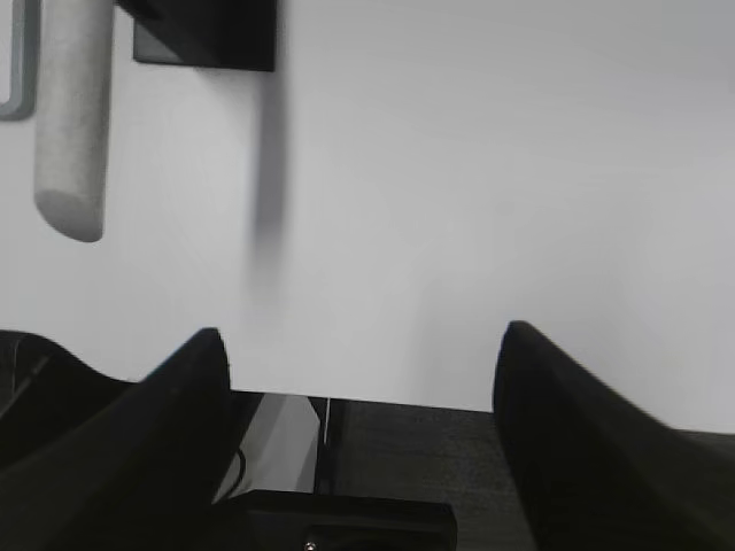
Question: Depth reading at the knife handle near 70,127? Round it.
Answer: Somewhere near 17 centimetres.

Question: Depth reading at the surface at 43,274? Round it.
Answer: Somewhere near 33 centimetres.

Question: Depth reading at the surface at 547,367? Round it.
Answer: Somewhere near 10 centimetres.

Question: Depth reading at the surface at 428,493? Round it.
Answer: Somewhere near 96 centimetres.

